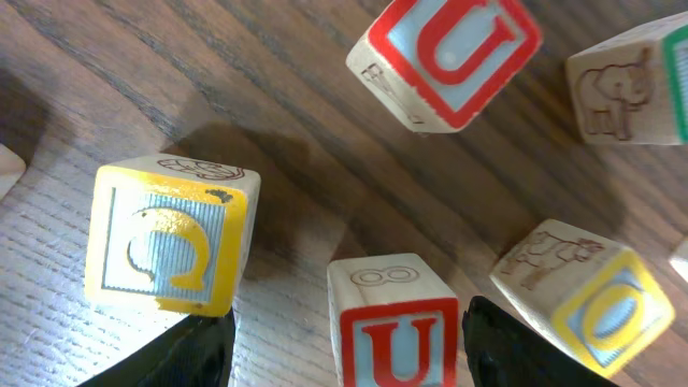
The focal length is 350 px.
The lateral correction needed for the pale wooden cube seen at column 392, row 301 is to the right.
The straight-line distance between the gripper tips and the red-faced cube seen at column 441, row 53 is 7.0 cm.
Seen from the camera, the pale wooden cube seen at column 392, row 301 lies at a depth of 8.4 cm.
In the camera picture, the vertical way to aim at the pale wooden cube seen at column 392, row 301 is up.
